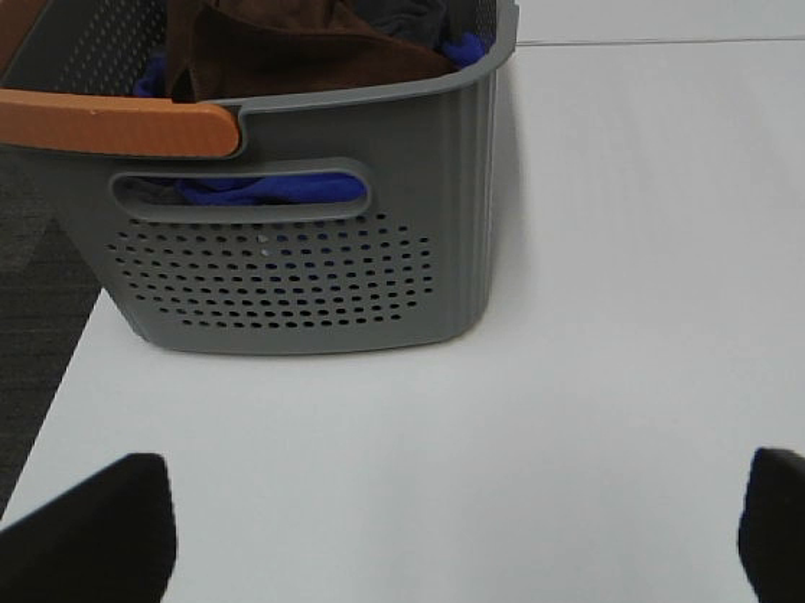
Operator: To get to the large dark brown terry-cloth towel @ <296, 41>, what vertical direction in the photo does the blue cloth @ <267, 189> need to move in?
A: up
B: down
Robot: A
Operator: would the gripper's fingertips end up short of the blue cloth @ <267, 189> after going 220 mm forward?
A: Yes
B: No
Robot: A
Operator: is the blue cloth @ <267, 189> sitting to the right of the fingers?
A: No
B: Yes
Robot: A
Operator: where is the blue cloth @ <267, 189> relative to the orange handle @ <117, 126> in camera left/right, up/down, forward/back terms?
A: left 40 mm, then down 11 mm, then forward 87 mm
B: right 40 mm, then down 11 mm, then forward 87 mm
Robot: B
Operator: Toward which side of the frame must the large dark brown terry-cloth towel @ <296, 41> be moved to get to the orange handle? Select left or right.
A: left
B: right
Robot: A
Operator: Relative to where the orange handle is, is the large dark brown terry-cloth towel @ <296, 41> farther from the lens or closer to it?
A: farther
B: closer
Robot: A
